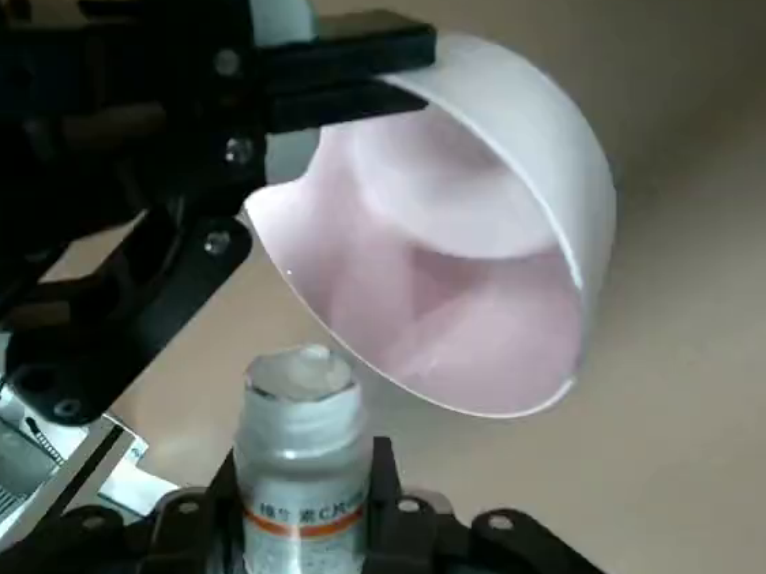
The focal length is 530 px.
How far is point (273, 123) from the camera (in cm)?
10.1
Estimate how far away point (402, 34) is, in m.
0.105
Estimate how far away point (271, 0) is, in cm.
9.4
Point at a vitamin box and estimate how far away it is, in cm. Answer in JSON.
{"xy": [297, 483], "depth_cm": 11.3}
